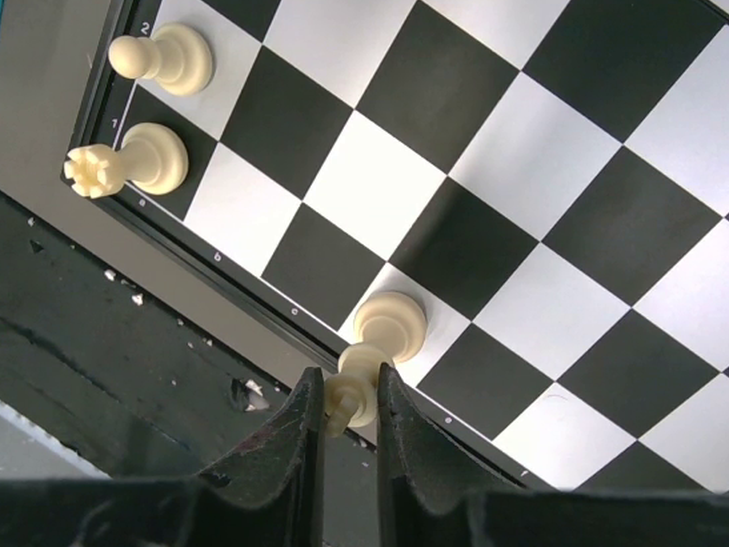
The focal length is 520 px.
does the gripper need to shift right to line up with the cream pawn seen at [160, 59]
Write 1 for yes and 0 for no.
0
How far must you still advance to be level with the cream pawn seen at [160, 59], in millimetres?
73 mm.
